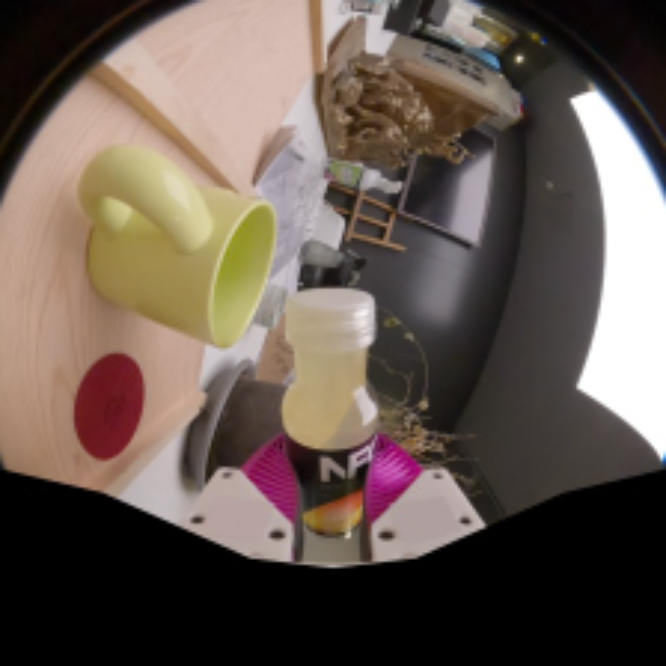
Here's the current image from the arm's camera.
the point at (483, 429) depth ... 2231 millimetres
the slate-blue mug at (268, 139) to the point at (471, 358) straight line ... Not in the image
the point at (456, 248) depth from viewpoint ... 2304 millimetres
